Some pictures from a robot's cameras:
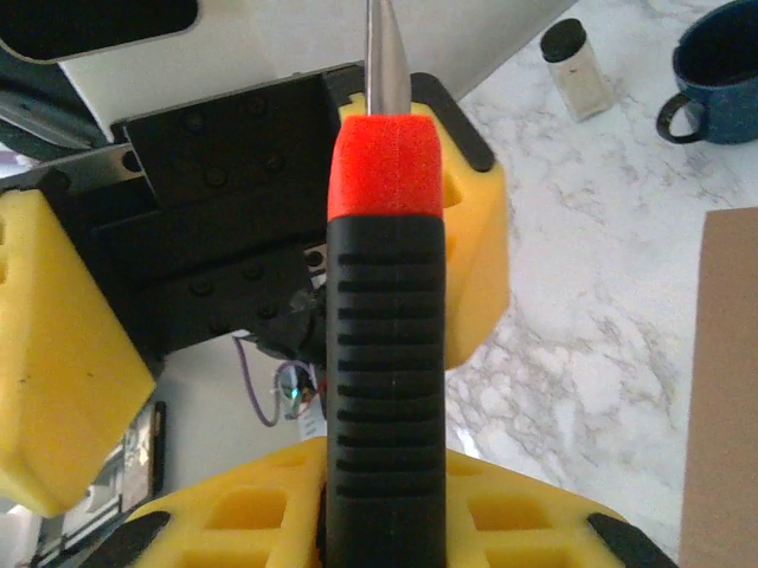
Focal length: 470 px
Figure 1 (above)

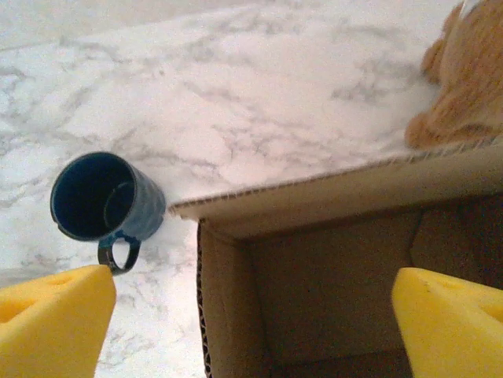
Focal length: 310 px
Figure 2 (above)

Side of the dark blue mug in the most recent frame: left.
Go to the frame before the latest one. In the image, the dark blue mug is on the right.
